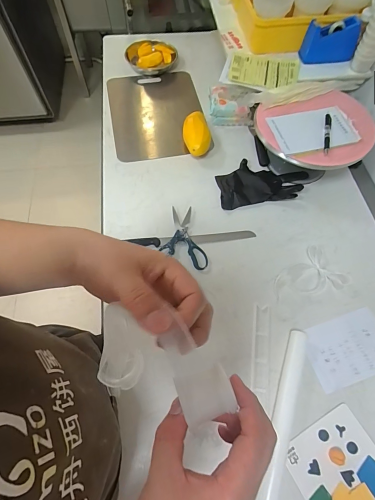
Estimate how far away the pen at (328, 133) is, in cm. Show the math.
Edge pixels: (328, 113), (327, 153)
Real size parallel to the image plane ≈ 9.5 cm
Size in the image = √((328 - 327)² + (153 - 113)²) = 40 px
Focal length ≈ 280 px
Depth = focal length × real size / size in the image = 280 × 9.5 / 40 = 66.5 cm
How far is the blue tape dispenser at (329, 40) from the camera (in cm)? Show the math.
Edge pixels: (302, 40), (358, 40)
Real size parallel to the image plane ≈ 15.2 cm
Size in the image = 358 - 302 = 56 px
Depth = focal length × real size / size in the image = 280 × 15.2 / 56 = 76.0 cm
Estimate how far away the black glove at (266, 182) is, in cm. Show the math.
Edge pixels: (218, 188), (307, 172)
Real size parallel to the image plane ≈ 24.7 cm
Size in the image = √((307 - 218)² + (188 - 172)²) = 90 px
Depth = focal length × real size / size in the image = 280 × 24.7 / 90 = 76.8 cm
